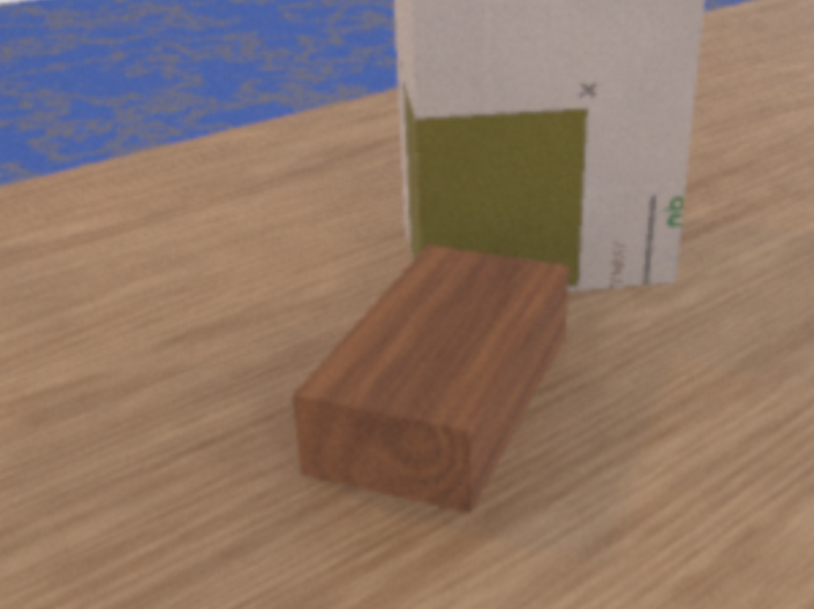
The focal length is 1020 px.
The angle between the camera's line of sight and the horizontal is 29°.
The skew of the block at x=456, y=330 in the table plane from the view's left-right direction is 67°.
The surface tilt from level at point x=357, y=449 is 90°.
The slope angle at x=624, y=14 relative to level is 90°.
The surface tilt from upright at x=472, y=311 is 90°.
